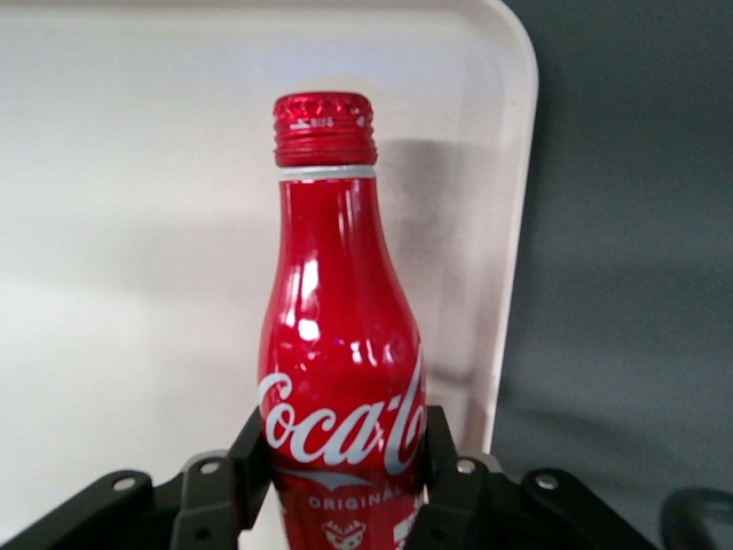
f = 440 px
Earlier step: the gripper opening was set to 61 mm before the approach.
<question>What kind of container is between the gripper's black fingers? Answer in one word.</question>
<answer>Bottle</answer>
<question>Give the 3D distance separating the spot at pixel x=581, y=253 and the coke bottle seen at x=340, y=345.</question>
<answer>0.11m</answer>
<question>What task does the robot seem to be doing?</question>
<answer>The robot seems to be picking up or placing a Coca-Cola bottle at a white tray.</answer>
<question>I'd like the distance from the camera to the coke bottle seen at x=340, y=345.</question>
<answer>0.11m</answer>
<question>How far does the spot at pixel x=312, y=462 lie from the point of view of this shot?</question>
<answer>0.11m</answer>
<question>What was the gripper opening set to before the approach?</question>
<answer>The gripper opening was set to 61 mm.</answer>
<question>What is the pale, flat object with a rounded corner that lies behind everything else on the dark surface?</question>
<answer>A white tray</answer>
